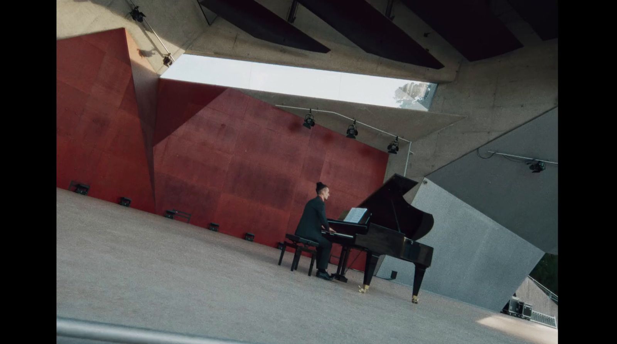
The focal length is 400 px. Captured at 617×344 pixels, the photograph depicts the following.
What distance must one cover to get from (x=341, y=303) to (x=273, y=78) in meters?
8.19

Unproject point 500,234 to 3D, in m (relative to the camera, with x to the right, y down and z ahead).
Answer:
(4.77, 1.54, 10.05)

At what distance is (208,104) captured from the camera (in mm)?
10453

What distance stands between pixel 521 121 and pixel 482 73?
1633 millimetres

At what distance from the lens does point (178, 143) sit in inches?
400

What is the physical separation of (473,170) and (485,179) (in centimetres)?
34

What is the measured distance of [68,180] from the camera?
8.62 metres

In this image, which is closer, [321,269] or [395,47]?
[321,269]

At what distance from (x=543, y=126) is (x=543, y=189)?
1.69 metres

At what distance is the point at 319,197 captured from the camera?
209 inches

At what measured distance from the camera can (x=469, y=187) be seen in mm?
9797

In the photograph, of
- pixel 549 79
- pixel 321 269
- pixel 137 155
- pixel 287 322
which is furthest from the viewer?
pixel 137 155

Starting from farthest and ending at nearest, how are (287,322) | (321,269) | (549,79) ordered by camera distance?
(549,79) → (321,269) → (287,322)

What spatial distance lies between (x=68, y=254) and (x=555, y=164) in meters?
9.18

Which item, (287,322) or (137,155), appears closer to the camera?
(287,322)

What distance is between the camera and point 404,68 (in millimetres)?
10133

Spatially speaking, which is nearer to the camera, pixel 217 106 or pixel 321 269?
pixel 321 269

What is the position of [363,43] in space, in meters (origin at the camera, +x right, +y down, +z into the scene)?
(1.22, -2.89, 9.09)

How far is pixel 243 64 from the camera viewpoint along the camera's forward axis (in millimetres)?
10648

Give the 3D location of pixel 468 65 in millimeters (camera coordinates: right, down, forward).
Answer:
(3880, -2584, 9828)

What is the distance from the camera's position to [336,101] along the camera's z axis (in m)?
10.3

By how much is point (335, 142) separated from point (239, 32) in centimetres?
394

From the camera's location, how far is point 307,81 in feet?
34.1
